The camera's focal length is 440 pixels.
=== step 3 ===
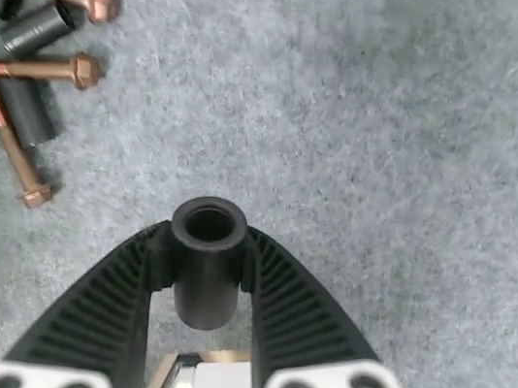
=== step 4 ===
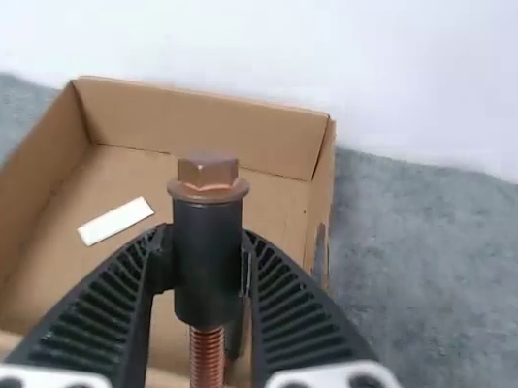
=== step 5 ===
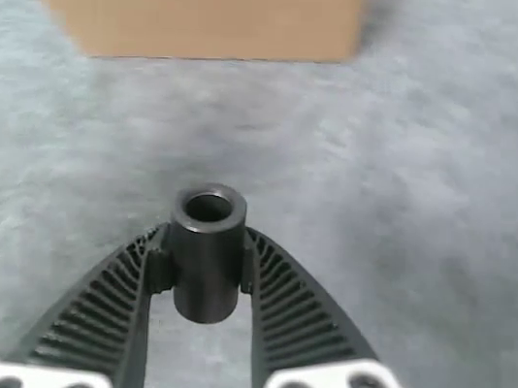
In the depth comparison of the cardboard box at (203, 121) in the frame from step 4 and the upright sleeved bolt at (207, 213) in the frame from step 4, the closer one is the upright sleeved bolt.
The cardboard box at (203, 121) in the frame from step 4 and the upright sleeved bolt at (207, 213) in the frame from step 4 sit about 212 mm from each other.
